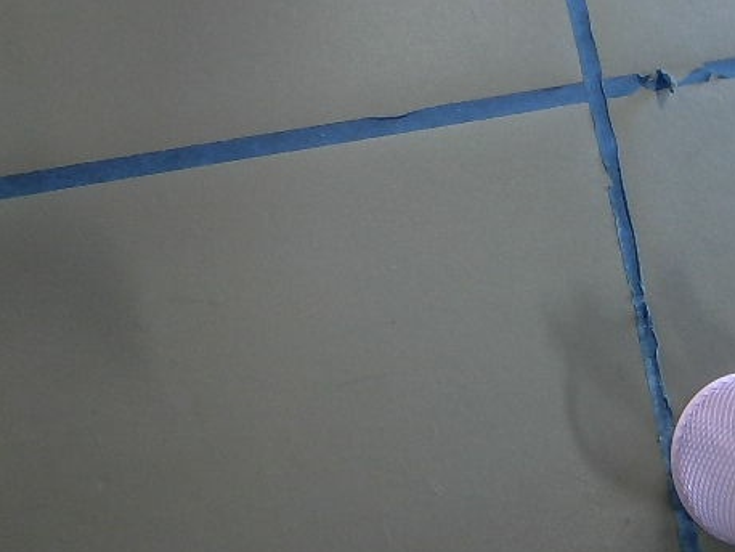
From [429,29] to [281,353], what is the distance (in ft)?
0.553

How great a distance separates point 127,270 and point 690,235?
26.8 centimetres

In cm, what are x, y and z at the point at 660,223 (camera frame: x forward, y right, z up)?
(36.9, 14.2, 2.5)

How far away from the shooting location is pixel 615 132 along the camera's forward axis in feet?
1.210

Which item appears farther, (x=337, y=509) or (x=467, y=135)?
(x=467, y=135)

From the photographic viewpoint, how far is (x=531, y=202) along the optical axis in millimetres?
359

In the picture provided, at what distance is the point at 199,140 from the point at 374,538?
196 mm

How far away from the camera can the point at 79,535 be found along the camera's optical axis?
1.035 feet

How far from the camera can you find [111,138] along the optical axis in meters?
0.331

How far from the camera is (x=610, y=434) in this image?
356mm

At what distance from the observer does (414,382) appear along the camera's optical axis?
1.128 ft

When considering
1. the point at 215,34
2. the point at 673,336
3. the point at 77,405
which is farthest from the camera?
the point at 673,336

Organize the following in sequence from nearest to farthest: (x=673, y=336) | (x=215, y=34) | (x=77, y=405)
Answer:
(x=77, y=405), (x=215, y=34), (x=673, y=336)

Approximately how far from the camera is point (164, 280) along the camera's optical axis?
33.0cm

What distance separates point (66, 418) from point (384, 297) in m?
0.150

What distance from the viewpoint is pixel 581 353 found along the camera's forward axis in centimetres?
35.7

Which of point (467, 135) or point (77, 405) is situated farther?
point (467, 135)

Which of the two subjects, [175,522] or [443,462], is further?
[443,462]

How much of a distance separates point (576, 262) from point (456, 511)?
0.129m

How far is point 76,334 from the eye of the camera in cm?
32.2

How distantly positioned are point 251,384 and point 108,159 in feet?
0.392

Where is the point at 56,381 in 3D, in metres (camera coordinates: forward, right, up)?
(0.319, -0.135, -0.046)

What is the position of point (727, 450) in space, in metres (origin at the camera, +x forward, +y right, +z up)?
(0.322, 0.152, -0.074)
